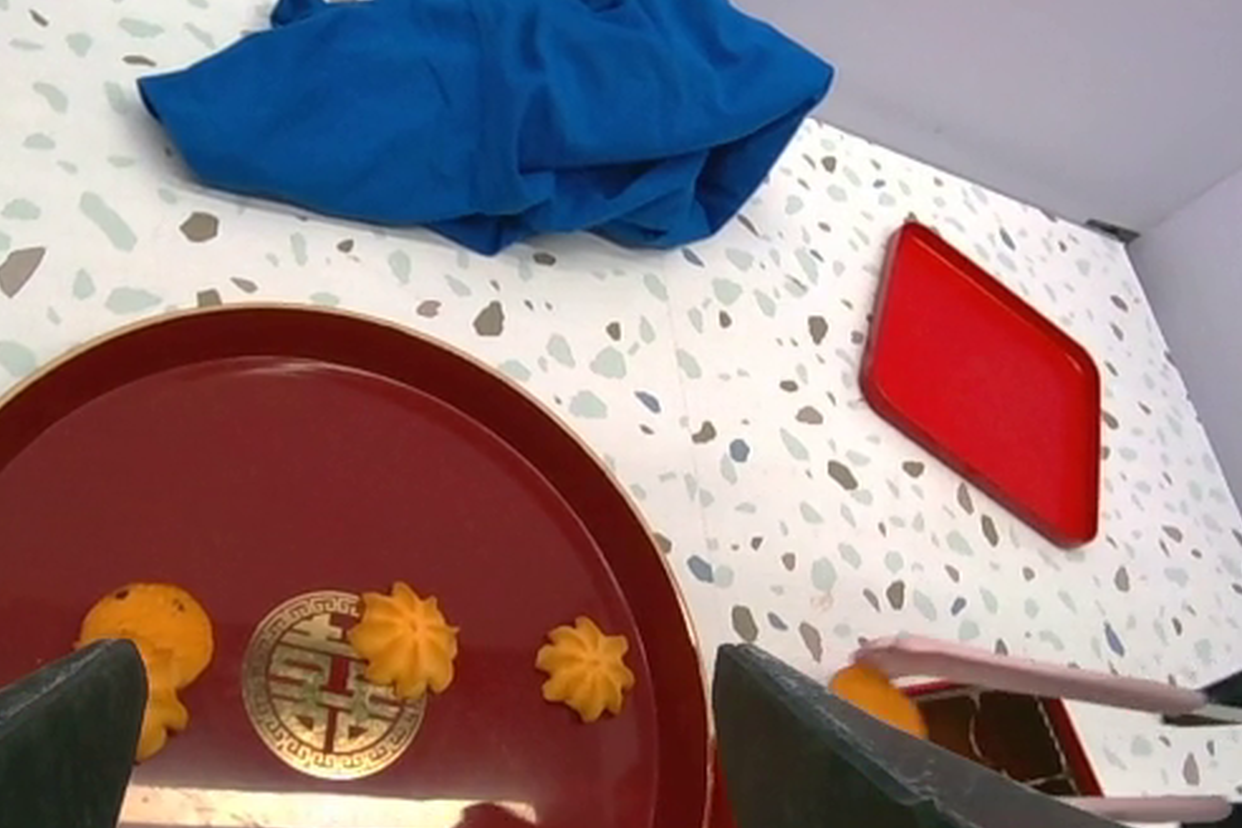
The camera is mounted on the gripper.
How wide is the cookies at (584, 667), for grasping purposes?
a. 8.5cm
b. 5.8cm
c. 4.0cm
c
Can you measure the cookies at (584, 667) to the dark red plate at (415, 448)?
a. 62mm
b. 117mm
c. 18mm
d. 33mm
b
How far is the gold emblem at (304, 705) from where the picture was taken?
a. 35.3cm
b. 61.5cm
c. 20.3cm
a
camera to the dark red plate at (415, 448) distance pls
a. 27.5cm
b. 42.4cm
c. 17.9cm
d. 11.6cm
b
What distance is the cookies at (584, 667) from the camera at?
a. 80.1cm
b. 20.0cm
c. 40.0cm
c
